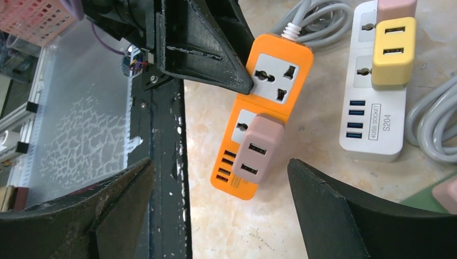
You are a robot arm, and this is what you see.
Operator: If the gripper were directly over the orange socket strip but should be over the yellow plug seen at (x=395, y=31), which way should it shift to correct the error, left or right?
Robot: right
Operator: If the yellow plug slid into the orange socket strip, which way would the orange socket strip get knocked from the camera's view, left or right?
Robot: left
